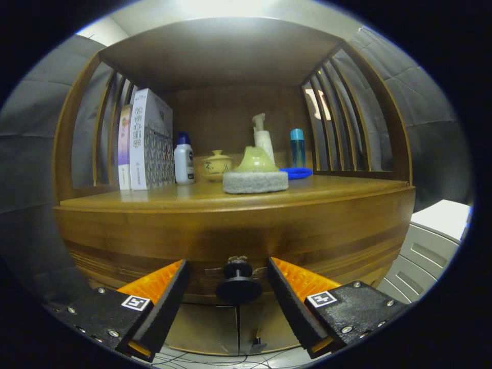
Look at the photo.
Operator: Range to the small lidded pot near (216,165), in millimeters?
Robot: 466 millimeters
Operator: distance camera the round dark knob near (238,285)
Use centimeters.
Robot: 10.6 centimeters
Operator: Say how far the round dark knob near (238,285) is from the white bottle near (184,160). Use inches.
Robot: 16.0 inches
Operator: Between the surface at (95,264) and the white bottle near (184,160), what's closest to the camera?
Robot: the surface at (95,264)
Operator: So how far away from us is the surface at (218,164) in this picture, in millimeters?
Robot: 467 millimeters
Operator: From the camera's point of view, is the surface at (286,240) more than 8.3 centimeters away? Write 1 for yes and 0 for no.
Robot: 1
